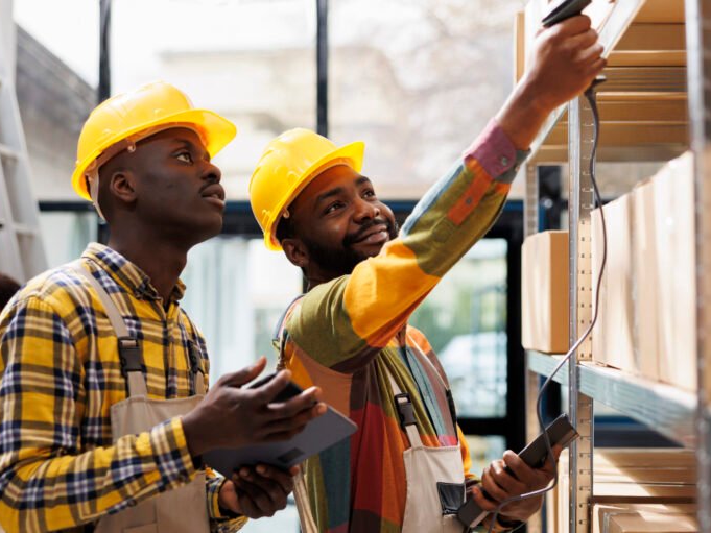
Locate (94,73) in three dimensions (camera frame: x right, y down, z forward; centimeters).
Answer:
(-144, -106, 473)

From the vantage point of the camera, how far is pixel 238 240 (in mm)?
4618

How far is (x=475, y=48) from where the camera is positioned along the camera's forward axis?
4.61 m

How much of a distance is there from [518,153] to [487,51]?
3518mm

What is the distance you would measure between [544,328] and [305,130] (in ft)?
2.67

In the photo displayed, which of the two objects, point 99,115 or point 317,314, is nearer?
point 317,314

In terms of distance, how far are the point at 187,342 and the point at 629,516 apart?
0.91 meters

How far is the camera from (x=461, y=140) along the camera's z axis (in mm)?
4527

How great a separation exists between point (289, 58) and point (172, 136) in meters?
2.90

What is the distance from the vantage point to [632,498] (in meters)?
1.71

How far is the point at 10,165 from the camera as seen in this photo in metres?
4.06

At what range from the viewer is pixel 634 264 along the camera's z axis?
1346 millimetres

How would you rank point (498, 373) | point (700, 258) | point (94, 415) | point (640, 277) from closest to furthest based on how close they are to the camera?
point (700, 258) < point (640, 277) < point (94, 415) < point (498, 373)

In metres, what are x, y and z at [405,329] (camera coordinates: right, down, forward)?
(0.12, 0.15, 2.02)

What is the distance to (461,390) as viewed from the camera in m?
4.46

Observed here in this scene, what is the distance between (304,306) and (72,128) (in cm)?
365

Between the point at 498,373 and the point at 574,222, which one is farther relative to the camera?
the point at 498,373

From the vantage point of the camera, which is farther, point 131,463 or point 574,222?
point 574,222

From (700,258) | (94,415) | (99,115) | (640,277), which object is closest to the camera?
(700,258)

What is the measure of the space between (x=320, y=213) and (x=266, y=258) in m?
2.69

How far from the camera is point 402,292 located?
52.2 inches

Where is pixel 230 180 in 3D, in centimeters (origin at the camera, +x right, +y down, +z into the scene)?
(-67, -46, 461)

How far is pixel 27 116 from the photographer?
4.80 meters
